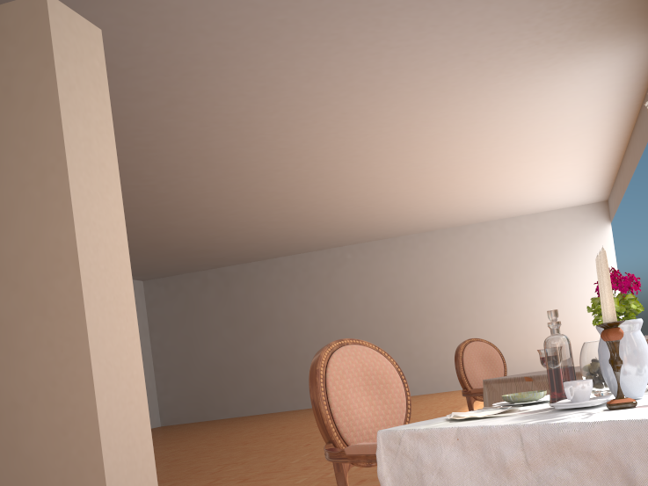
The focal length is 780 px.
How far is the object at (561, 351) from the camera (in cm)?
181.2
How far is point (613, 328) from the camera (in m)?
1.551
